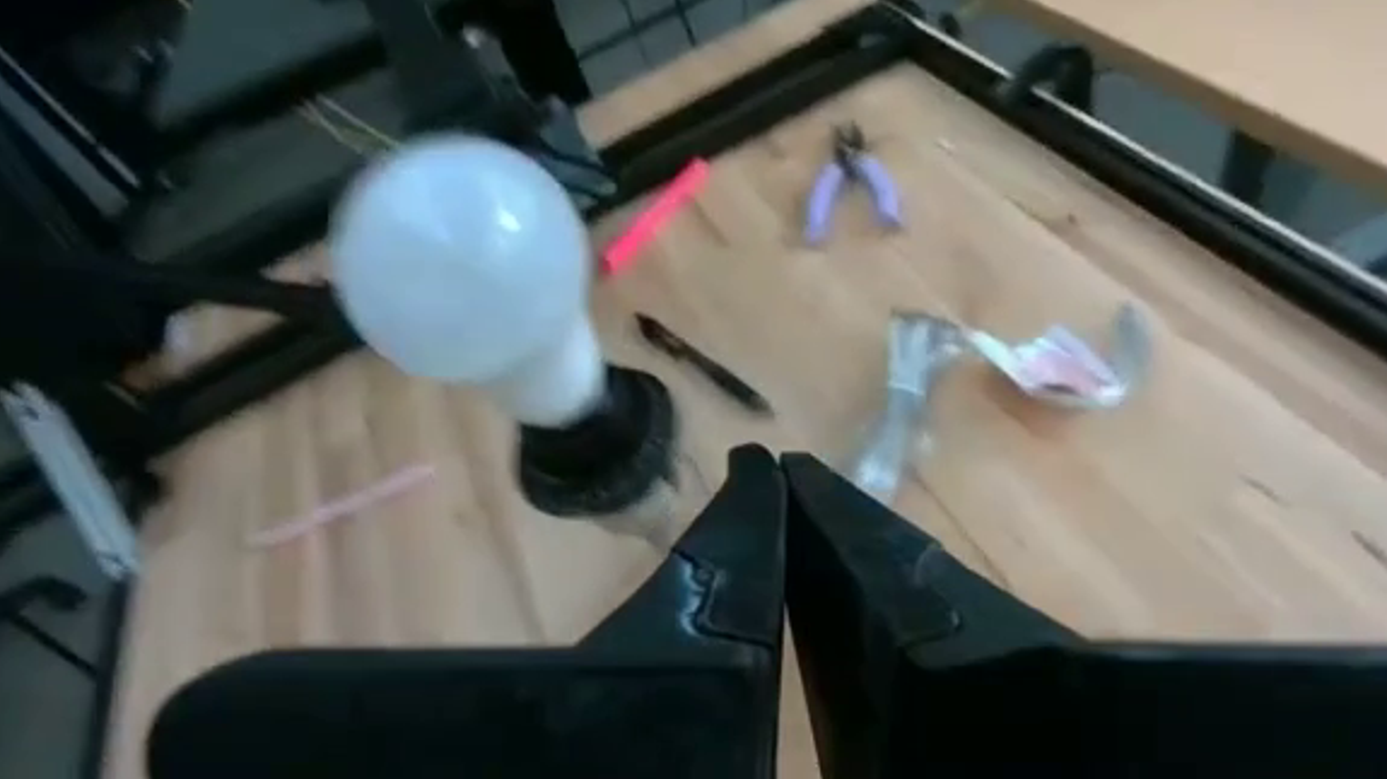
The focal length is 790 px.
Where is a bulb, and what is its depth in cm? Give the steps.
Pixel: (461, 264)
Endpoints: (436, 377), (532, 161)
Span in the image = sqrt((532 - 436)**2 + (377 - 161)**2) = 236 px
Actual span ~ 5.5 cm
Depth = focal length * actual span / span in the image = 790 * 5.5 / 236 = 18.4 cm
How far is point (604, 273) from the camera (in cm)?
57.3
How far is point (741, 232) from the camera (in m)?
0.558
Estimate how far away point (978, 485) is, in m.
0.399
